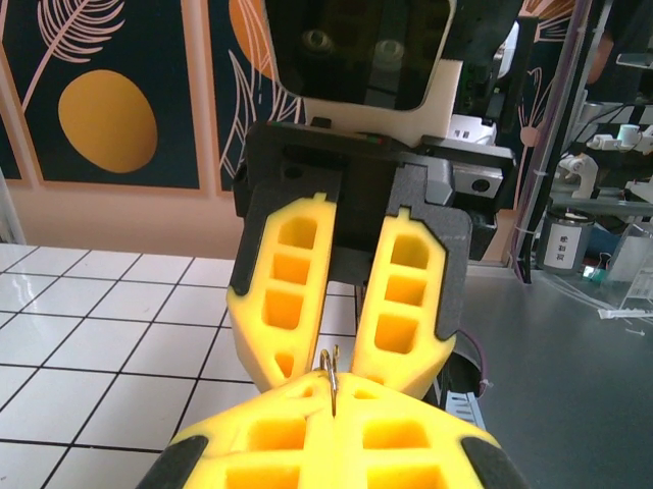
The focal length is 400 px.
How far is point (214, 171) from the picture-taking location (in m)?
0.750

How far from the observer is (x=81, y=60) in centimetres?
67.2

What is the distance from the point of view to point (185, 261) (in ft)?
2.430

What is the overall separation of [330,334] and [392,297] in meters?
0.475

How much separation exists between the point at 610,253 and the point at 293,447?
84.9cm

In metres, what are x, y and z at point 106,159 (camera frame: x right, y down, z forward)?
(-0.408, -0.164, 0.750)

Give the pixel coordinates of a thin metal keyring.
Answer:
[334,375]

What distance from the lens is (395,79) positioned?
116mm

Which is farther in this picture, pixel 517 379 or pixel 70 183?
pixel 70 183

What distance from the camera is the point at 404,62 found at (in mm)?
110

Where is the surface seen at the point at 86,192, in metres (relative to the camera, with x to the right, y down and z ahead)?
(-0.465, -0.107, 0.781)

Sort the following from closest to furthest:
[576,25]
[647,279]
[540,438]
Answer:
1. [540,438]
2. [576,25]
3. [647,279]

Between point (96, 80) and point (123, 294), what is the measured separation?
0.371 metres

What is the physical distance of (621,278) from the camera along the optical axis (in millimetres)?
668

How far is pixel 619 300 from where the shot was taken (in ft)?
2.154

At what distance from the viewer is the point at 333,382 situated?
83 millimetres

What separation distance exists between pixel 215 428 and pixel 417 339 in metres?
0.059

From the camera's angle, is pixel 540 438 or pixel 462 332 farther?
pixel 462 332
